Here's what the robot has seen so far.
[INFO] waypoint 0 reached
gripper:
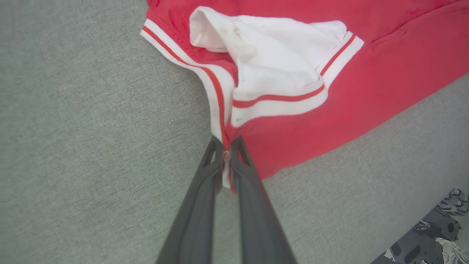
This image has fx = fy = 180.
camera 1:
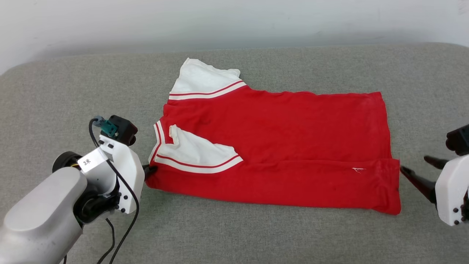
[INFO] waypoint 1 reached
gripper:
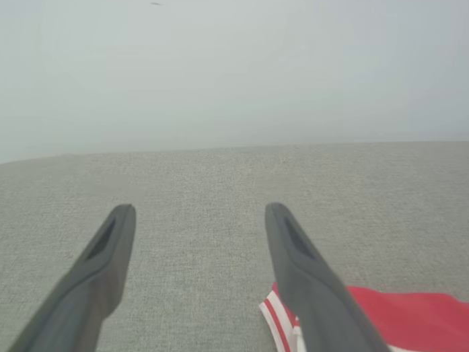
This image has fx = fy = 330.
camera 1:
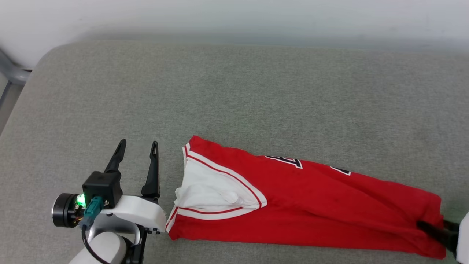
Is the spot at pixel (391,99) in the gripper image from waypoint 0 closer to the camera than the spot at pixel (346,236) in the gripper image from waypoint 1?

Yes

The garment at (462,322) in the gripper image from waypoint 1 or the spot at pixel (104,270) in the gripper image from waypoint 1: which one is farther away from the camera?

The garment at (462,322) in the gripper image from waypoint 1

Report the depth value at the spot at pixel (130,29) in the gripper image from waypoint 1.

~50.4 centimeters

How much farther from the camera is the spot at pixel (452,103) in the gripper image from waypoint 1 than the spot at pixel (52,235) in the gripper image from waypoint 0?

46.6 centimeters

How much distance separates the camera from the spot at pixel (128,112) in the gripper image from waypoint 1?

~57.5 centimeters

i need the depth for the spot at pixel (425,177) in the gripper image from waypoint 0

~19.2 centimeters

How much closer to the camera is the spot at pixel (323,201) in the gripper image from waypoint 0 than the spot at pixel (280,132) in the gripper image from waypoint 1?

44.4 centimeters

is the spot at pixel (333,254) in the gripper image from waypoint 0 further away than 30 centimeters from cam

No

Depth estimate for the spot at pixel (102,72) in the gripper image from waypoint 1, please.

~53.7 centimeters

